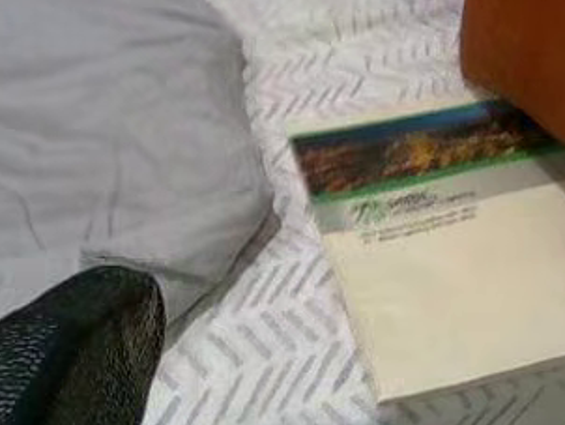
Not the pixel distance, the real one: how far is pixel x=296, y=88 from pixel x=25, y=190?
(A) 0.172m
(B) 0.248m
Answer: (B) 0.248m
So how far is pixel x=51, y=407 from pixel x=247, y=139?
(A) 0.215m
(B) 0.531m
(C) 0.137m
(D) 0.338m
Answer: (B) 0.531m
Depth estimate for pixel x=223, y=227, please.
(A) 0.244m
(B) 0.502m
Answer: (B) 0.502m
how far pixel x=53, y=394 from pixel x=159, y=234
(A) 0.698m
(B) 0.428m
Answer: (B) 0.428m
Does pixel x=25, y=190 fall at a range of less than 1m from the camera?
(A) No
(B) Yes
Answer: (B) Yes
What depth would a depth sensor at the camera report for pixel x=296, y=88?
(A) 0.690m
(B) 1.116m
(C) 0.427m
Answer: (A) 0.690m
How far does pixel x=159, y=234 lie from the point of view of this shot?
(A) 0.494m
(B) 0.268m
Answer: (A) 0.494m
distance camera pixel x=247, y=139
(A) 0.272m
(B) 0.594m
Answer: (B) 0.594m
